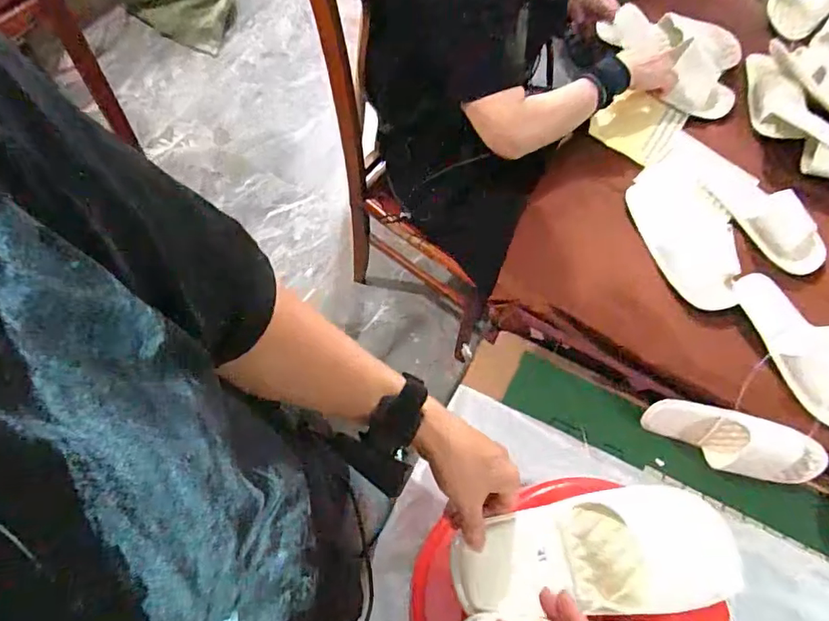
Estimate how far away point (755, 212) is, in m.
0.850
